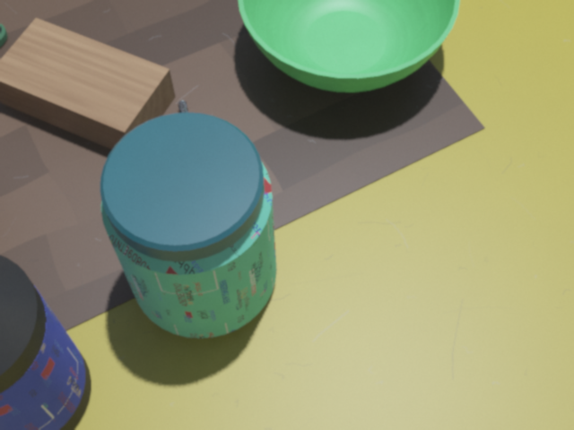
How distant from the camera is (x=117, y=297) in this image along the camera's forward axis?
476mm

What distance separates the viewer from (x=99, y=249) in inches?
19.36

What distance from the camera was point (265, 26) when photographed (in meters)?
0.550

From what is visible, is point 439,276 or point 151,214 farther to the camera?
point 439,276

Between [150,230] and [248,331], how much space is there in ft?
0.384

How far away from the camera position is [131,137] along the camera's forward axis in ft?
1.310

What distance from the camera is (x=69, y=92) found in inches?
20.26

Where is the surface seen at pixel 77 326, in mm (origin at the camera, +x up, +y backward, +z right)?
(-64, -469, -121)

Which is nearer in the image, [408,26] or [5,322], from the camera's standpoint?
[5,322]

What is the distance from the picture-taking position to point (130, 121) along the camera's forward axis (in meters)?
0.503

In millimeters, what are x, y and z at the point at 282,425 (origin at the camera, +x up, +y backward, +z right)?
(-114, -438, -2)

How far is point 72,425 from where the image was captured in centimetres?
43.3

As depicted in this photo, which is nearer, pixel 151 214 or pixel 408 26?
pixel 151 214

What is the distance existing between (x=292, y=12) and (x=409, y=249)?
0.195 metres

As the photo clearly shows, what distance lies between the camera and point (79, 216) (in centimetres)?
50.3

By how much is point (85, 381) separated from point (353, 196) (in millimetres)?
194

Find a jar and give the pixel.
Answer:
[191, 222]

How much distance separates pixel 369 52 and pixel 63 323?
0.271 meters
